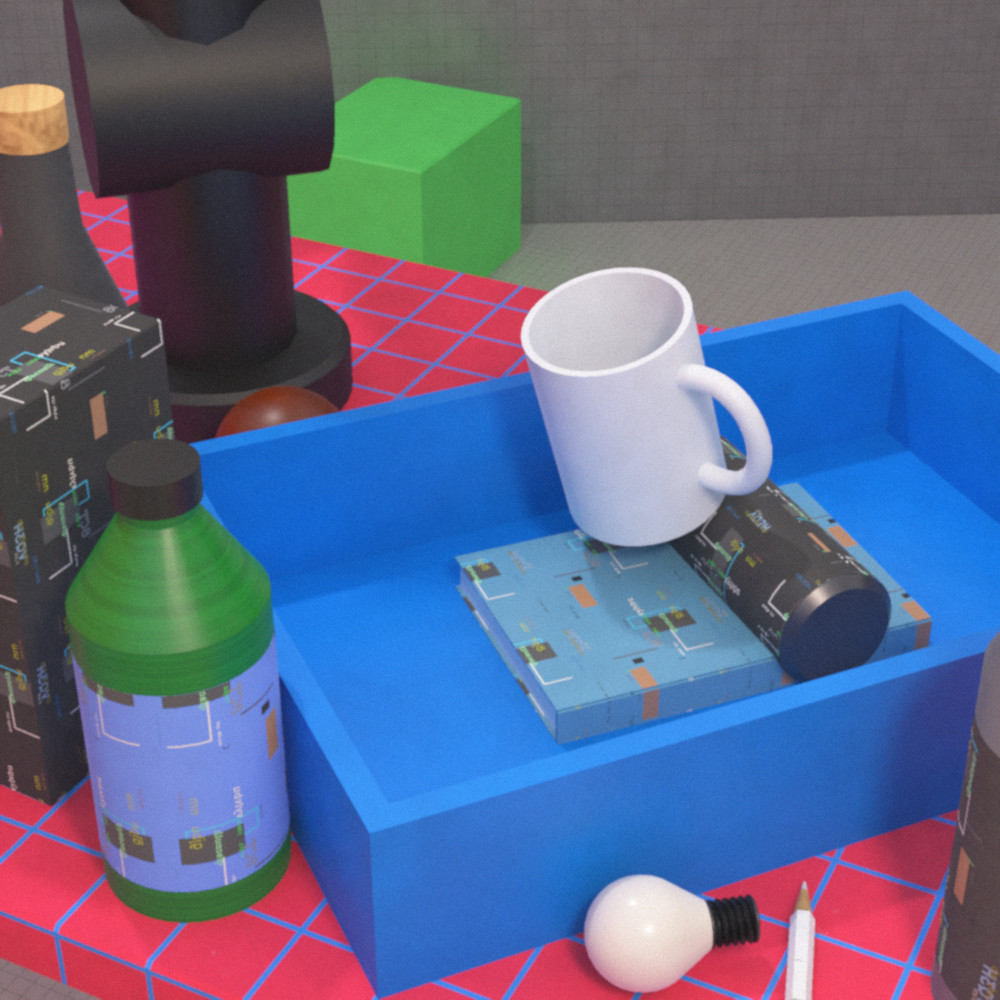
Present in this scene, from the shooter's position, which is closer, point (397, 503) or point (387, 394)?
point (397, 503)

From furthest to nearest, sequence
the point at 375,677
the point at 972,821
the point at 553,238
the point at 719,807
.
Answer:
the point at 553,238 → the point at 375,677 → the point at 719,807 → the point at 972,821

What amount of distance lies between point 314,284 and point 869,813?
1.756 feet

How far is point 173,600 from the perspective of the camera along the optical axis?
0.617m

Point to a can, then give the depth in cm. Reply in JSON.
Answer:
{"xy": [788, 580], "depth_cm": 77.2}

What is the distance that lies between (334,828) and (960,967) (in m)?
0.212

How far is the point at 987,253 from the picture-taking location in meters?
3.218

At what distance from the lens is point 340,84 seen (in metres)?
3.173

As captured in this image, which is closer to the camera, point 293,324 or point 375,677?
point 375,677

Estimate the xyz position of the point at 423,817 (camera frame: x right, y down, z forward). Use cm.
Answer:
(-2.5, 10.2, 61.5)

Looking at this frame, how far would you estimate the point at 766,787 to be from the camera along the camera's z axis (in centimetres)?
67.8

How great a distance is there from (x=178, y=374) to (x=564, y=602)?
25.7 cm

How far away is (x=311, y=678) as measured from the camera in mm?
677

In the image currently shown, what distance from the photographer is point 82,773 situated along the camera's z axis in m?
0.743

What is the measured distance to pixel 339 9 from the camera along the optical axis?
310.6cm

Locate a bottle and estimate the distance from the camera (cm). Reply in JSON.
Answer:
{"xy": [179, 697], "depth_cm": 62.7}

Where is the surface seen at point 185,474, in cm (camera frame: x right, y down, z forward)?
(-10.1, -0.8, 61.1)

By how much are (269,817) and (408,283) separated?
504mm

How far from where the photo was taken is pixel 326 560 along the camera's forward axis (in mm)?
863
